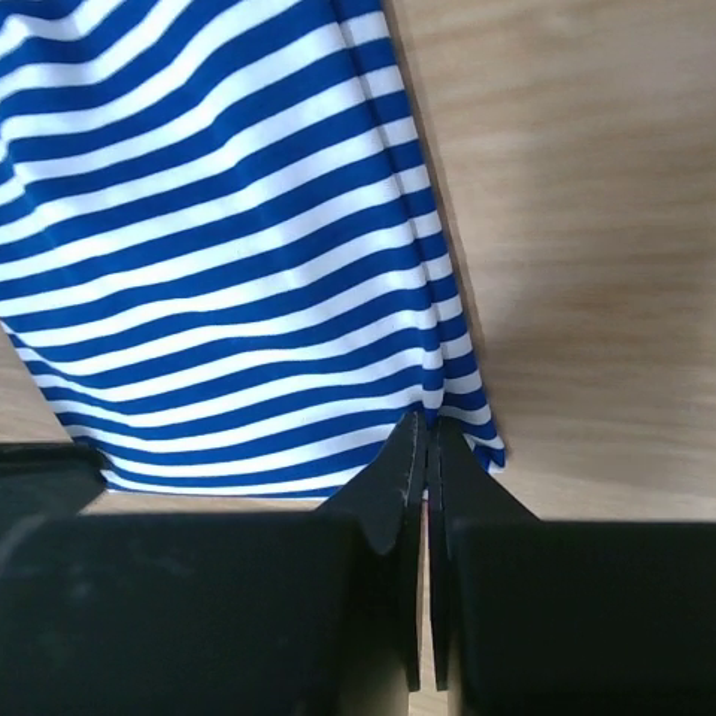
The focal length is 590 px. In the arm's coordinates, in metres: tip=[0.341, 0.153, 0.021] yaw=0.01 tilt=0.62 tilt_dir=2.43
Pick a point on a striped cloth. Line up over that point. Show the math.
Striped cloth: at (203, 245)
Where the gripper would land: (428, 427)
Error right in the image ≈ -0.060 m
Error up in the image ≈ 0.042 m
Image right, in the arm's axes = (cos(yaw), sin(yaw)) = (cos(0.01), sin(0.01)) = (1.000, 0.010)
Image up, in the arm's axes = (-sin(yaw), cos(yaw)) = (-0.010, 1.000)
Move = error right × image right + error up × image up = -0.060 × (1.000, 0.010) + 0.042 × (-0.010, 1.000) = (-0.060, 0.041) m
Goal = tip + move = (0.341, 0.153) + (-0.060, 0.041) = (0.281, 0.194) m
Length of the move = √((-0.060)² + 0.041²) = 0.073 m
Lined up to begin with (within 0.02 m)? 0.073 ≥ 0.02, so no
